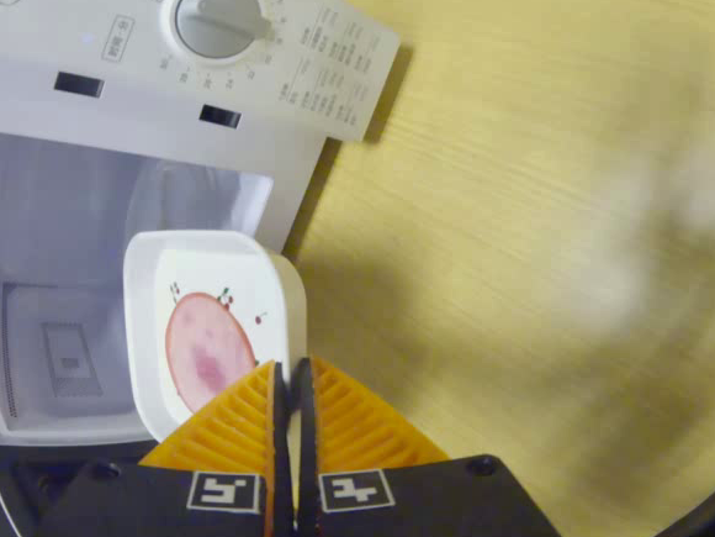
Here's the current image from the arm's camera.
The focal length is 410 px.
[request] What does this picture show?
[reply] A robotic gripper holds the edge of a white square dish containing a pink oval shape, beside a white appliance with a dial on a wooden surface.
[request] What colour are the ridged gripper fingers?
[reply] Orange-yellow
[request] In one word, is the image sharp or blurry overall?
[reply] Blurry
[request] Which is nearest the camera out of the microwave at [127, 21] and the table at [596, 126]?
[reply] microwave
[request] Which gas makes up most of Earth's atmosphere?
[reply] Nitrogen
